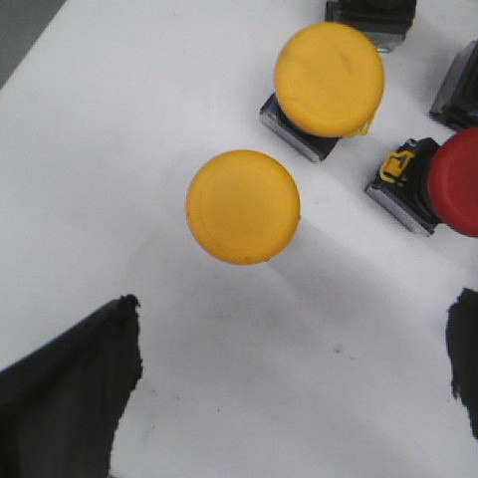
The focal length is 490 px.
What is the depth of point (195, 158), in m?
0.233
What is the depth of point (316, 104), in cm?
16.4
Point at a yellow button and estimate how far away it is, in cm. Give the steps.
Pixel: (242, 198)
Edge pixels: (186, 207), (299, 207)
Size in pixels = 299 - 186 = 113 px
Real size: about 3.7 cm
Depth = focal length * real size / size in pixels = 490 * 3.7 / 113 = 16.0 cm
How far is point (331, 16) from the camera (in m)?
0.220
